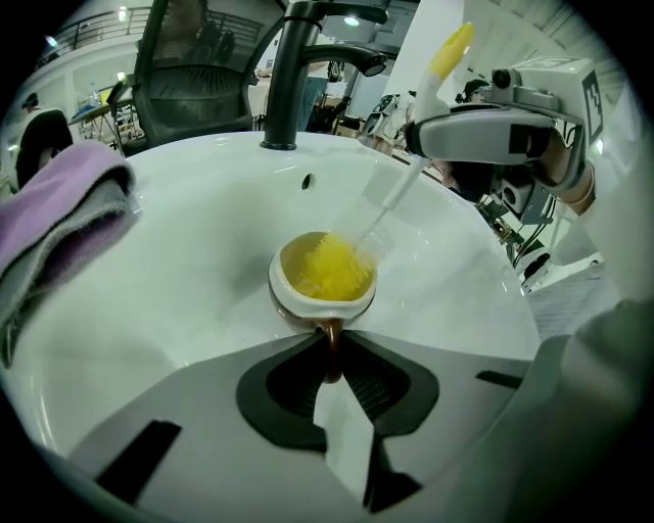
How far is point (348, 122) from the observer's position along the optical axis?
2.483 meters

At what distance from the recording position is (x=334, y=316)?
104 millimetres

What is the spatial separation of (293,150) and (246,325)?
21.1 centimetres

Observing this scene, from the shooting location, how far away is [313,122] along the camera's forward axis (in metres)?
2.516

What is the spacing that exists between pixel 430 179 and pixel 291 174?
0.382 meters

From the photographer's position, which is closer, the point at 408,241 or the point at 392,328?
the point at 392,328

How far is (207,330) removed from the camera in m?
0.115

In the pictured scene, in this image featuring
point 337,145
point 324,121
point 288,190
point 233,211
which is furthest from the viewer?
point 324,121

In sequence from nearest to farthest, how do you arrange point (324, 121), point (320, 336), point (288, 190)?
point (320, 336) < point (288, 190) < point (324, 121)

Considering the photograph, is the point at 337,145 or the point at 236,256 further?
the point at 337,145

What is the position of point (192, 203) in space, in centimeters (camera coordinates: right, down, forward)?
(-9.5, -3.8, 8.4)

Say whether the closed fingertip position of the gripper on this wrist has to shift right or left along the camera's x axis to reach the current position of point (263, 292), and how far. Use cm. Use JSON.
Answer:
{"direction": "left", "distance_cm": 7.9}

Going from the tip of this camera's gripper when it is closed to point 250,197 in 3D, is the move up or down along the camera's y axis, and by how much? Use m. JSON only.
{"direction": "up", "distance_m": 0.108}

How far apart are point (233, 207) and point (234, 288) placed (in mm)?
78

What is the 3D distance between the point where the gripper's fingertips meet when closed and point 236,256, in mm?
113

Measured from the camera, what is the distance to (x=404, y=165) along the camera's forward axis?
345 millimetres

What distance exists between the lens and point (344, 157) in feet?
0.728

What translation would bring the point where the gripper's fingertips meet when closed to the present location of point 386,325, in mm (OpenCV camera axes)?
(63, 29, 64)

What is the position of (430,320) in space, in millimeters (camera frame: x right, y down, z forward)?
(149, 90, 192)

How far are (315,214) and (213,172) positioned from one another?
132 mm

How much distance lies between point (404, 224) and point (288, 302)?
0.309 metres

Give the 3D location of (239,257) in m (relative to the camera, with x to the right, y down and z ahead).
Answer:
(-0.086, 0.000, 0.137)

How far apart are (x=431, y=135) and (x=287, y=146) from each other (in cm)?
16.3

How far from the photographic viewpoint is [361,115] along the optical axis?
249.5 centimetres

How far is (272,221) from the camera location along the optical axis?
0.509 ft

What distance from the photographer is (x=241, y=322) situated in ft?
0.436
